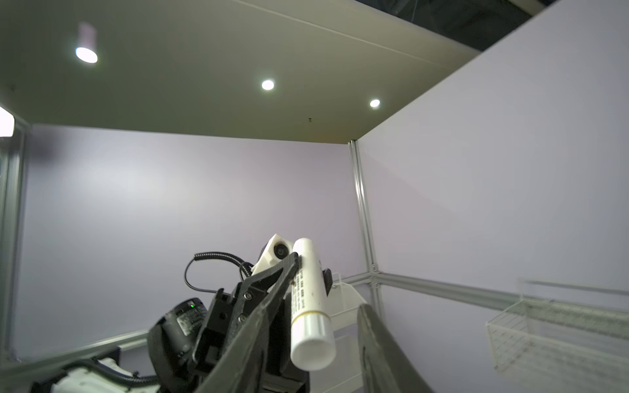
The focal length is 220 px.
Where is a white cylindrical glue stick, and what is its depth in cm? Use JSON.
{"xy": [313, 347], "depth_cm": 11.5}
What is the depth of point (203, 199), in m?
0.70
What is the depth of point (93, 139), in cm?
61.7
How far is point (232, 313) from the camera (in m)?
0.19
